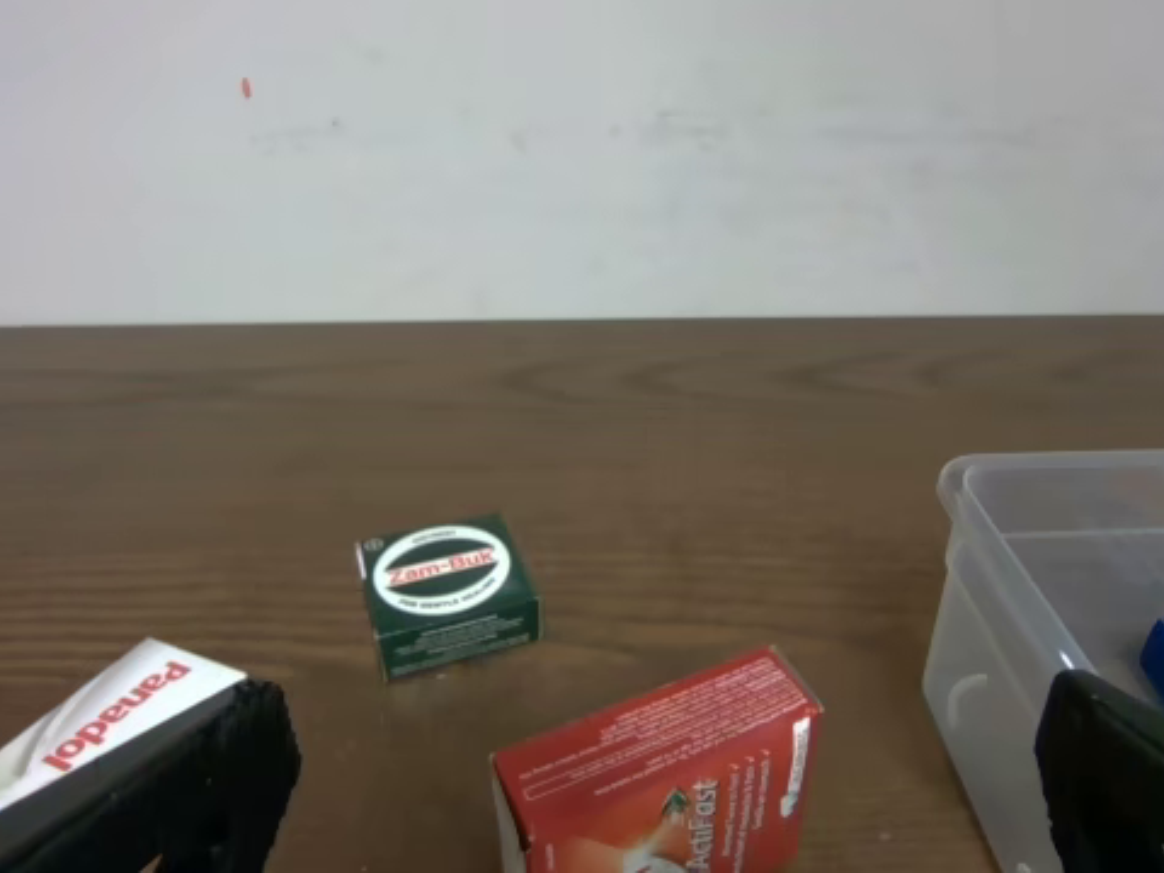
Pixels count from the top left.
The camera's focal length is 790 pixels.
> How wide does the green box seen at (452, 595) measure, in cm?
About 6.1 cm across.
